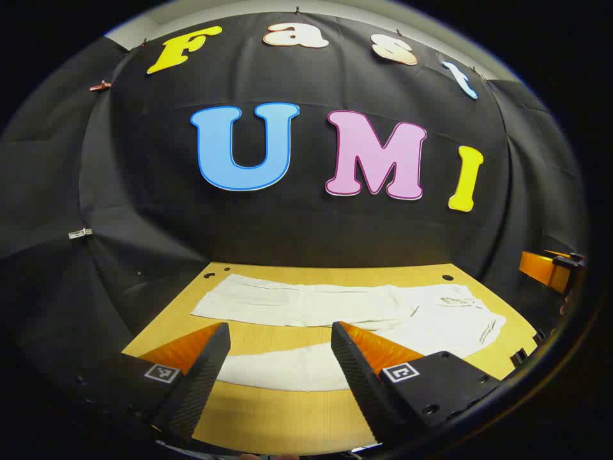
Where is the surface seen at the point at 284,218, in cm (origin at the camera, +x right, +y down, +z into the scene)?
(-6.8, -4.0, 62.9)

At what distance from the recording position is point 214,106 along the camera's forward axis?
47.5 cm

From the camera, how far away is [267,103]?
493mm

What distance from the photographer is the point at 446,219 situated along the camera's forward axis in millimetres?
639

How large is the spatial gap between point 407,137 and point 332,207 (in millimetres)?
369

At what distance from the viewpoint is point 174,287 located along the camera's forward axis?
0.667 m

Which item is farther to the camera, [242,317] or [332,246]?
[332,246]

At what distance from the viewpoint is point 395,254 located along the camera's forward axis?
0.693 meters

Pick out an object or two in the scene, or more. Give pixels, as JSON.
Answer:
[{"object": "wooden table", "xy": [281, 421]}]

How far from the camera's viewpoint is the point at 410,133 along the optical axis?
0.534 meters

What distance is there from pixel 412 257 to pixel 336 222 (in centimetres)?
35.3

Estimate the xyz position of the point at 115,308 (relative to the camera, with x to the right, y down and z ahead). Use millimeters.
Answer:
(-734, 357, 476)

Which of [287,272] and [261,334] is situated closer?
[261,334]

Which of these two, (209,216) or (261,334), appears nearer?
(261,334)

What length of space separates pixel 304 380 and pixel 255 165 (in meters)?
0.610

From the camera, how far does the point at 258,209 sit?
0.615 metres

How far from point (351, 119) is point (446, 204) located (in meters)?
0.471

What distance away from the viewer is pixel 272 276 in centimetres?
68.7
